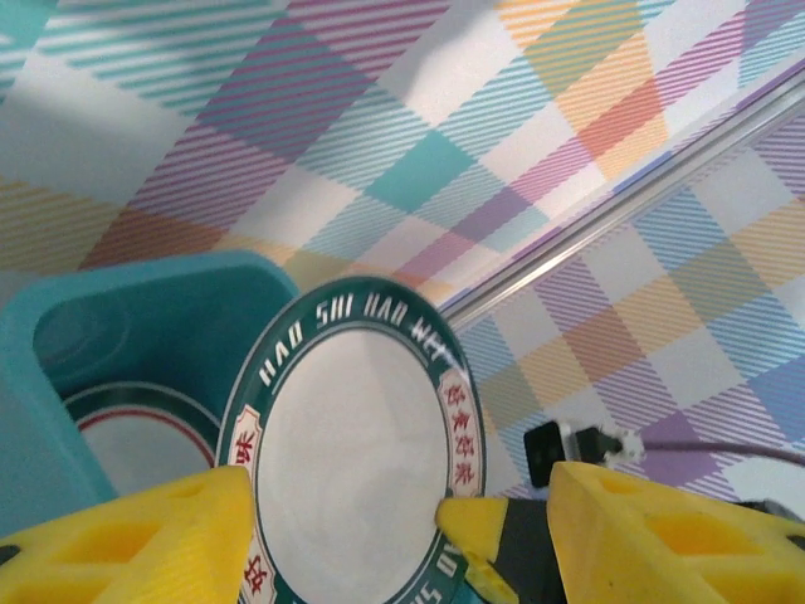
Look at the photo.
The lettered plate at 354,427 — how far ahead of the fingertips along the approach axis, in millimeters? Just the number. 131
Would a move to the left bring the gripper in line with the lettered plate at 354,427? Yes.
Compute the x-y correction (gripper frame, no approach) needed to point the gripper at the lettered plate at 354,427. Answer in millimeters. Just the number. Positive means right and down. [-21, 95]
